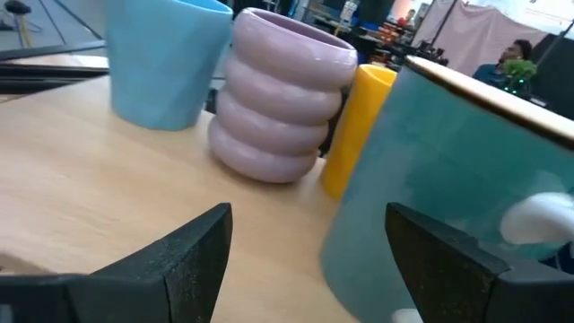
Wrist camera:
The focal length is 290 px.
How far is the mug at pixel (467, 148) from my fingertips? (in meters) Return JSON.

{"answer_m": 0.058}

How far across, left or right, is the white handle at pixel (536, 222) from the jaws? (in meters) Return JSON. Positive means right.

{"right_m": 0.068}

